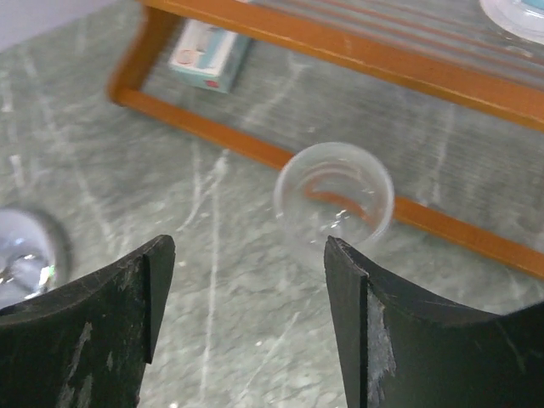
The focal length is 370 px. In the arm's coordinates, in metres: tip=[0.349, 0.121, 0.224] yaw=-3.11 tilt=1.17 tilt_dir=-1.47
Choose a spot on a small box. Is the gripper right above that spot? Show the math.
Small box: pixel (207, 51)
Going straight down, the gripper lands at: (296, 285)
Error right in the image ≈ -0.078 m
Error up in the image ≈ 0.226 m
Image right, in the arm's axes = (cos(yaw), sin(yaw)) = (cos(-3.11), sin(-3.11)) = (-1.000, -0.032)
Image up, in the arm's axes = (-sin(yaw), cos(yaw)) = (0.032, -1.000)
Move = error right × image right + error up × image up = -0.078 × (-1.000, -0.032) + 0.226 × (0.032, -1.000) = (0.085, -0.224) m
Goal = tip + move = (0.349, 0.121) + (0.085, -0.224) = (0.434, -0.103) m
Distance to move = √(0.085² + (-0.224)²) = 0.240 m
Lined up (within 0.02 m)? 0.240 ≥ 0.02, so no
